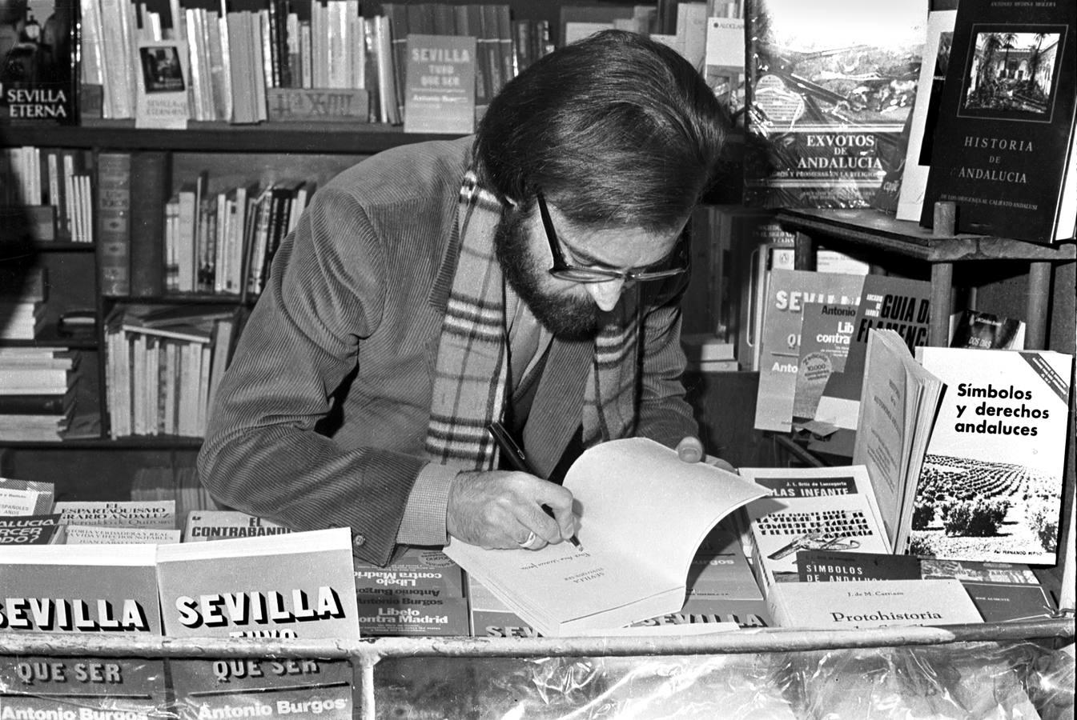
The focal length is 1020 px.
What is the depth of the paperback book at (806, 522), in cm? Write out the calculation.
Edge pixels: (742, 541), (889, 541)
Physical span ≈ 18.3 cm
Span in pixels = 889 − 742 = 147 px
Distance from the camera = focal length × physical span / span in pixels = 1020 × 18.3 / 147 = 127.0 cm
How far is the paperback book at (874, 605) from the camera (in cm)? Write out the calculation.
Edge pixels: (768, 606), (974, 603)
Physical span ≈ 20.2 cm
Span in pixels = √((974 − 768)² + (606 − 603)²) = 206 px
Distance from the camera = focal length × physical span / span in pixels = 1020 × 20.2 / 206 = 100.0 cm
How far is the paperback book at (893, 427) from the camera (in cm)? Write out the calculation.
Edge pixels: (917, 361), (893, 552)
Physical span ≈ 23.9 cm
Span in pixels = √((917 − 893)² + (552 − 361)²) = 193 px
Distance from the camera = focal length × physical span / span in pixels = 1020 × 23.9 / 193 = 126.3 cm
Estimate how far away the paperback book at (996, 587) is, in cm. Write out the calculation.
Edge pixels: (923, 578), (1043, 586)
Physical span ≈ 13.2 cm
Span in pixels = √((1043 − 923)² + (586 − 578)²) = 120 px
Distance from the camera = focal length × physical span / span in pixels = 1020 × 13.2 / 120 = 112.2 cm
